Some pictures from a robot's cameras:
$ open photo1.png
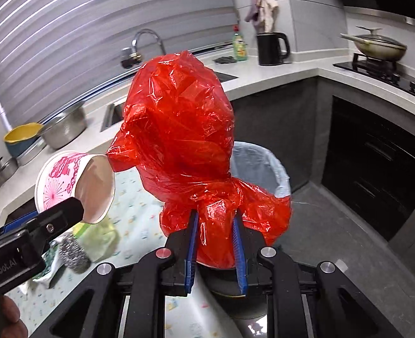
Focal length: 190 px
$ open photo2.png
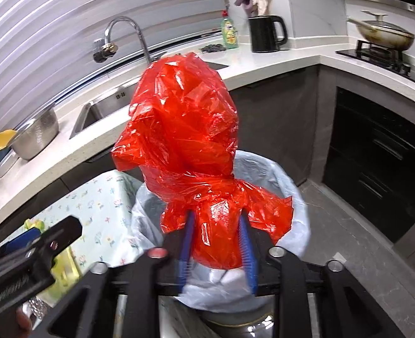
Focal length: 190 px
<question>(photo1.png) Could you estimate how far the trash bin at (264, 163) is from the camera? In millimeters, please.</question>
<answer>423</answer>
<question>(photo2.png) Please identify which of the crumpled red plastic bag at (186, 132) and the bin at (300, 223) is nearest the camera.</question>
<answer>crumpled red plastic bag</answer>
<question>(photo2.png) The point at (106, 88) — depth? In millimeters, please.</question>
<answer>830</answer>
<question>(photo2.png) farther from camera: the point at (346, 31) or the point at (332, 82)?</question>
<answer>point at (346, 31)</answer>
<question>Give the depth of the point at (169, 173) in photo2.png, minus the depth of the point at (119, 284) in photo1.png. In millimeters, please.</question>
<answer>47</answer>
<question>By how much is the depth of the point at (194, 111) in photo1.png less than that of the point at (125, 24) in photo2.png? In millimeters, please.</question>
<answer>629</answer>
